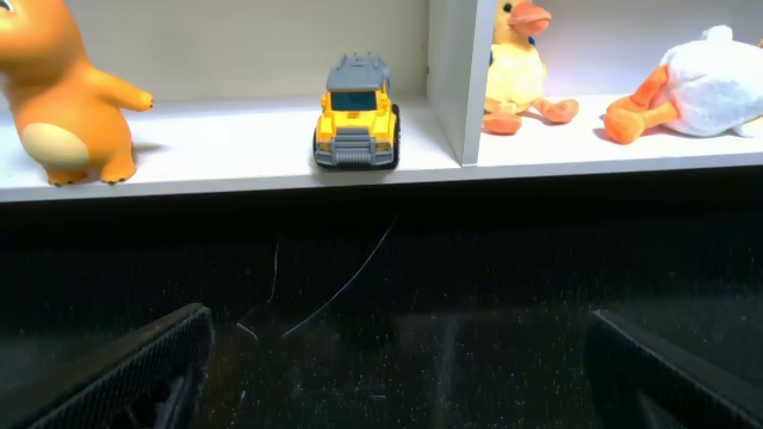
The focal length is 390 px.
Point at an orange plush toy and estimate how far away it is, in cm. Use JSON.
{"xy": [67, 99], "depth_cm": 25.3}
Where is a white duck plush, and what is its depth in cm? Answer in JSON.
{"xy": [698, 97], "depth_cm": 29.5}
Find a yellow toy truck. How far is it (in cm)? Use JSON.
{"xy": [355, 138], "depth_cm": 26.6}
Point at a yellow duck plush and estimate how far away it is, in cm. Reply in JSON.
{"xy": [518, 69], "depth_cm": 34.1}
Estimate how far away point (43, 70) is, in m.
0.238
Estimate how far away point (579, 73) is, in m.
0.437
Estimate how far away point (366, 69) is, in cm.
30.3
